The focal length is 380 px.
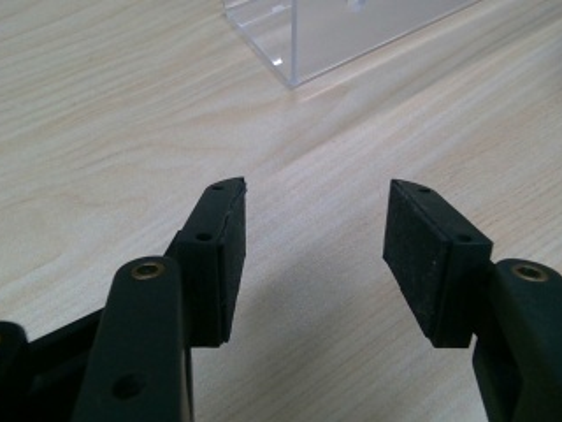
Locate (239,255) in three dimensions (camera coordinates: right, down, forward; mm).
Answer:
(-10, 11, 95)

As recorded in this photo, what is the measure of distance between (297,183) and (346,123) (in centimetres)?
3.6

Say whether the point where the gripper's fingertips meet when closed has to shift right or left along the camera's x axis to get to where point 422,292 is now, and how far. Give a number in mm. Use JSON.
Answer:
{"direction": "right", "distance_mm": 24}

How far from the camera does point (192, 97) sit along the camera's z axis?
16.8 centimetres

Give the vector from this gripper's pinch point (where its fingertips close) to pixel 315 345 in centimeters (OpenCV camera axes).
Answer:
(0.3, 4.6, 0.9)

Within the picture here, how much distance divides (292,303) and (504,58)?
153 mm

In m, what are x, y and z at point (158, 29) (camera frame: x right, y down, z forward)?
(-0.061, -0.090, 0.190)

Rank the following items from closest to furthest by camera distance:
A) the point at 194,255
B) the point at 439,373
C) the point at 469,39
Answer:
the point at 194,255 → the point at 439,373 → the point at 469,39

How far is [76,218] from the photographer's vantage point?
0.459ft

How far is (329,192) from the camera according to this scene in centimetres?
14.3

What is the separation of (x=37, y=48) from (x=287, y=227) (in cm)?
15.4

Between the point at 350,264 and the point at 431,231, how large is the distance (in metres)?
0.053

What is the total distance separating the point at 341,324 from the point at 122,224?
0.277ft

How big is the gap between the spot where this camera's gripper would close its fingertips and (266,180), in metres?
0.042

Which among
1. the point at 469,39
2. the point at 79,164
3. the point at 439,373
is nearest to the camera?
the point at 439,373

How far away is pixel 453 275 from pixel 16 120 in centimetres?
17.8

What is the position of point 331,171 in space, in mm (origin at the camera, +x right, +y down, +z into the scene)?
(19, -15, 147)

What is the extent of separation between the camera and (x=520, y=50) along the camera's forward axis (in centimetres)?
17.9

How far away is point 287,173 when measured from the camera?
147 mm

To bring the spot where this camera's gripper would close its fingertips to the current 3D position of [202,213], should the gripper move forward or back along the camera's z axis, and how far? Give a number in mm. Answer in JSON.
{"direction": "back", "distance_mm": 23}

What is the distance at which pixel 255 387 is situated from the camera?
11.1 centimetres

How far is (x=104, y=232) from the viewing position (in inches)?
5.39

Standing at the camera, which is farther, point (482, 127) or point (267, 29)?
point (267, 29)

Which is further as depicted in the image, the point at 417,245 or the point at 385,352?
the point at 385,352

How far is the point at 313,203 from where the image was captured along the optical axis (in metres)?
0.141

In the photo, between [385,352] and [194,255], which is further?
[385,352]

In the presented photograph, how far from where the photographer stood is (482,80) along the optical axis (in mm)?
170
